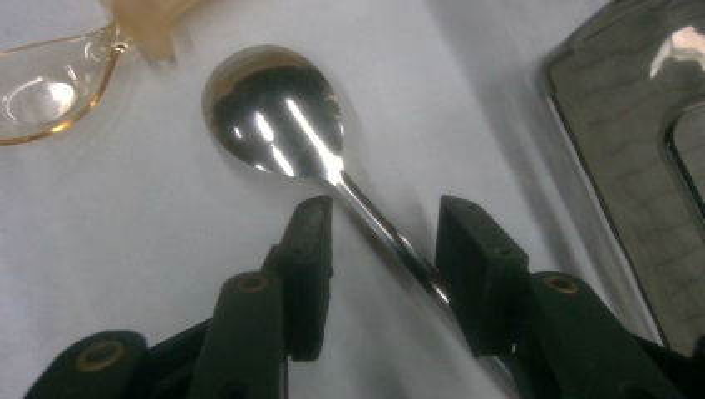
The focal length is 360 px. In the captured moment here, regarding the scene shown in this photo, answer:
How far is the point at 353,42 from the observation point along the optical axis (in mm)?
122

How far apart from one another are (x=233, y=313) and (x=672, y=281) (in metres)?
0.122

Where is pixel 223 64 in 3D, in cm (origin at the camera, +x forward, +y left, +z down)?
(11.6, 4.1, -4.4)

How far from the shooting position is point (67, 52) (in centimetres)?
10.8

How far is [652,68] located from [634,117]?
0.014 metres

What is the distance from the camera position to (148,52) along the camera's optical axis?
10.9 centimetres

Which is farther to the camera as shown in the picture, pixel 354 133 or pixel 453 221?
pixel 354 133

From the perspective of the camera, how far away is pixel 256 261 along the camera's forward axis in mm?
113

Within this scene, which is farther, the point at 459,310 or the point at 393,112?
the point at 393,112

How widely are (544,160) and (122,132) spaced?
5.46 inches

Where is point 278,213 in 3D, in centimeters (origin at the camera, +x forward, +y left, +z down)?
(11.5, 2.3, 0.4)

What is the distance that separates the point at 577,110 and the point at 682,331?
0.242 feet

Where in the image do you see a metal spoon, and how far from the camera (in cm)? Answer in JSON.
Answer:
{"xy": [275, 107], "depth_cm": 11.0}

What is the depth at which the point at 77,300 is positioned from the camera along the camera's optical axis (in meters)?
0.108

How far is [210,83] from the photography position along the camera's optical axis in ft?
0.378

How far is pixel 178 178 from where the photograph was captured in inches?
4.46

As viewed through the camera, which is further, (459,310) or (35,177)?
(35,177)

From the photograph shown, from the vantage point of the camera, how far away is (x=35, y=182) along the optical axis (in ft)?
0.360
